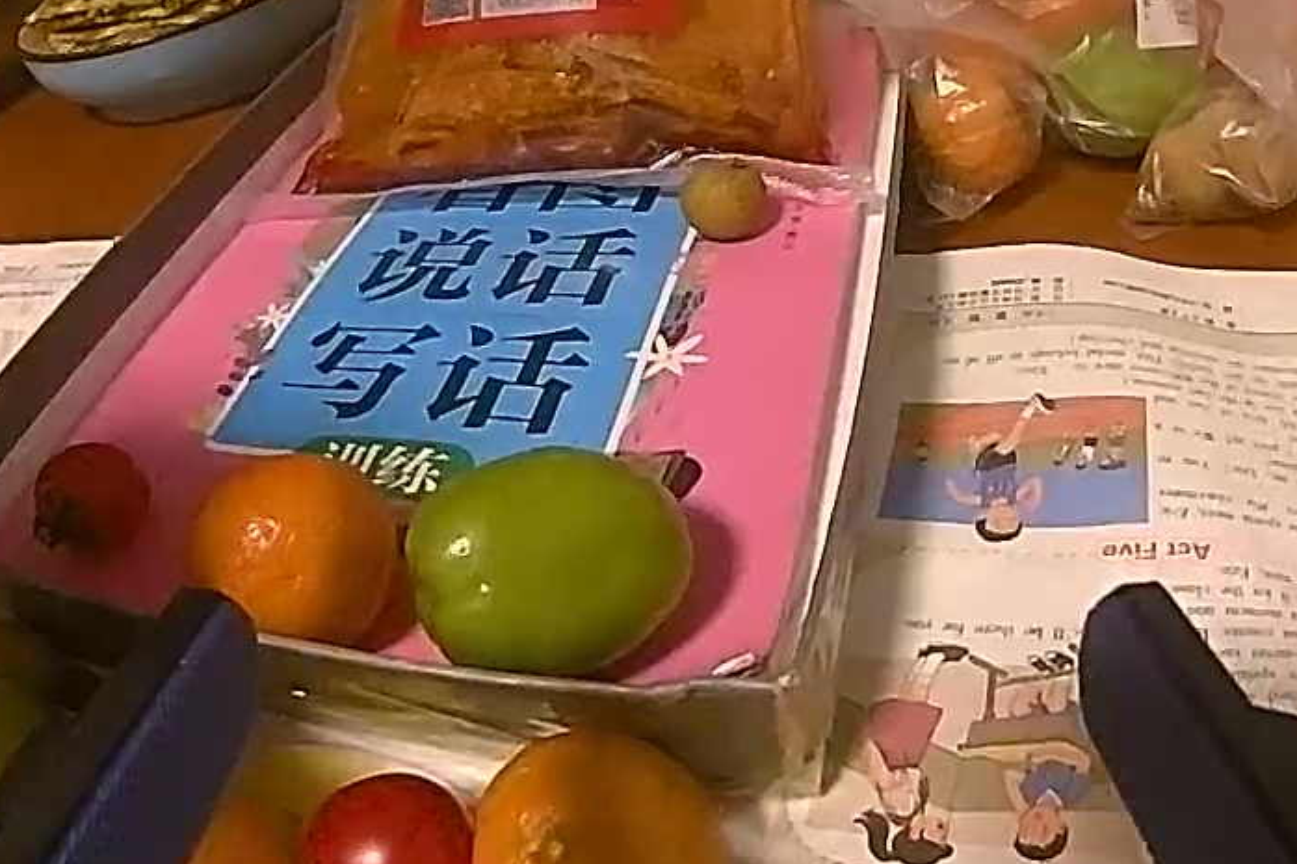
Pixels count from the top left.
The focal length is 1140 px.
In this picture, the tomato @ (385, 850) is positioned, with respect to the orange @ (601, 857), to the left.
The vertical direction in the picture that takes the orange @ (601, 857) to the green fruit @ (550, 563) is up.
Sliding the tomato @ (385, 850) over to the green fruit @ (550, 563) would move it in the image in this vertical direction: up.
